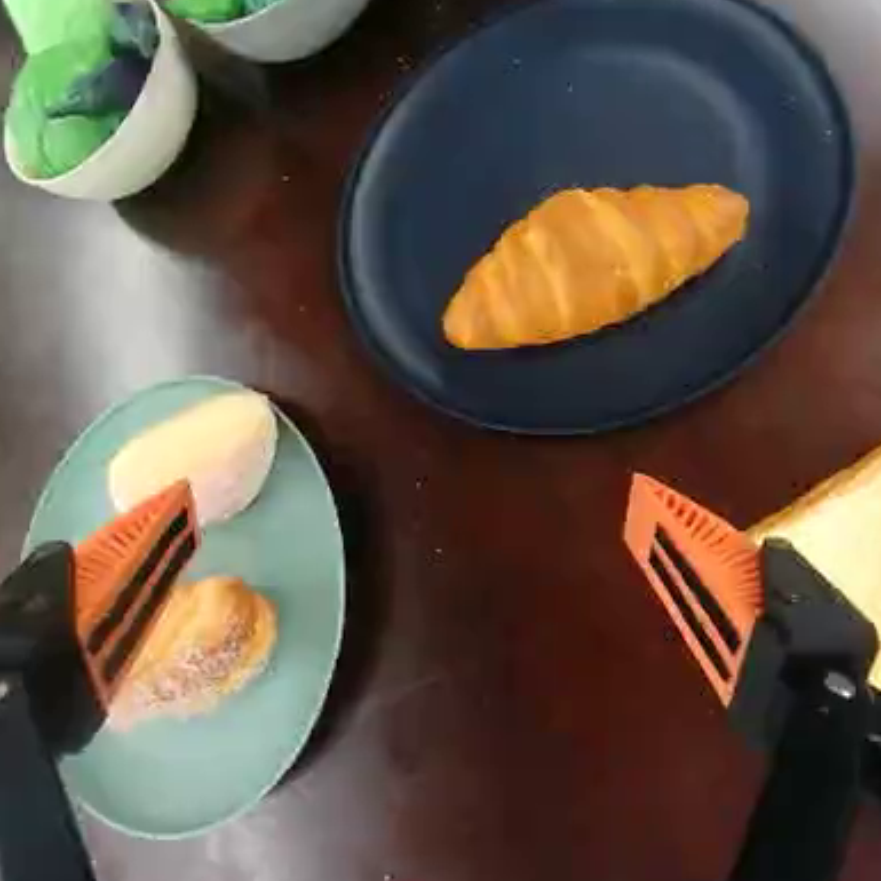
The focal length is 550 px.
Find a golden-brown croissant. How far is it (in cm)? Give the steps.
Pixel: (596, 264)
Endpoints: (455, 292), (748, 219)
Size in pixels = √((748 - 455)² + (292 - 219)²) = 302 px
True size ≈ 13.4 cm
Distance from the camera = focal length · true size / size in pixels = 550 · 13.4 / 302 = 24.4 cm
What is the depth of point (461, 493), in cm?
28.2
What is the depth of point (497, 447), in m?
0.281
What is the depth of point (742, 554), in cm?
13.4
